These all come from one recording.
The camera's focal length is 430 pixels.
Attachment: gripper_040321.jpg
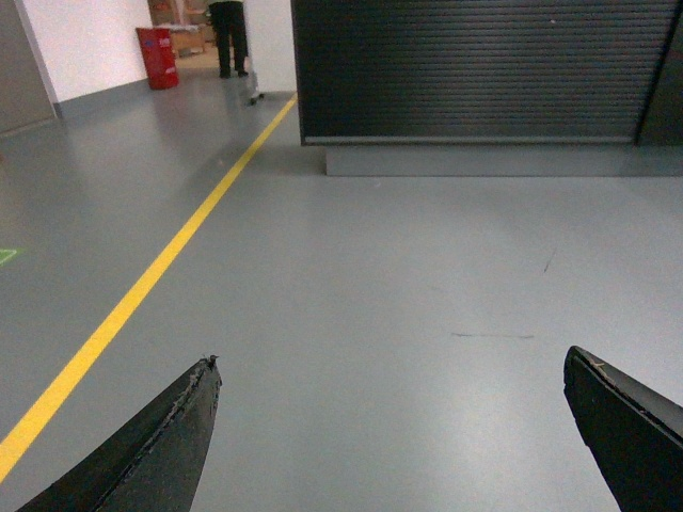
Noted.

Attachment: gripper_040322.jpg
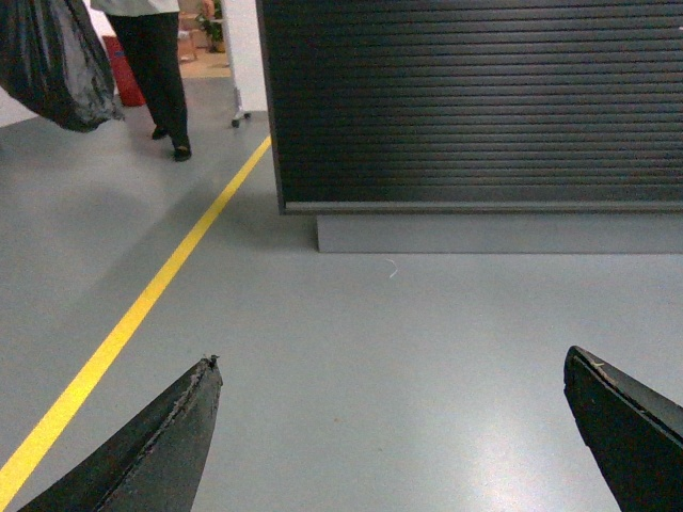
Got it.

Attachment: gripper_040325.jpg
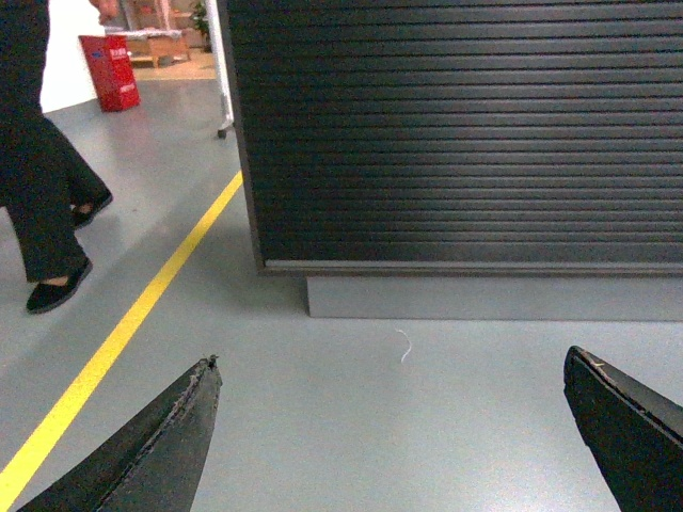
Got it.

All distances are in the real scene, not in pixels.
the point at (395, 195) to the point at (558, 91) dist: 32cm
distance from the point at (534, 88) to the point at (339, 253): 46cm
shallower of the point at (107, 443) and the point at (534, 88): the point at (107, 443)
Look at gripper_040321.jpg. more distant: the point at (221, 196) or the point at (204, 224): the point at (221, 196)
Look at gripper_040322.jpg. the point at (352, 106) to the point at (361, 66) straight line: 9cm
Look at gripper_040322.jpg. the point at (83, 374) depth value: 90cm
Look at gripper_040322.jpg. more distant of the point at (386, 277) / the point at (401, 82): the point at (386, 277)
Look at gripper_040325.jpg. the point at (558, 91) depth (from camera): 71cm
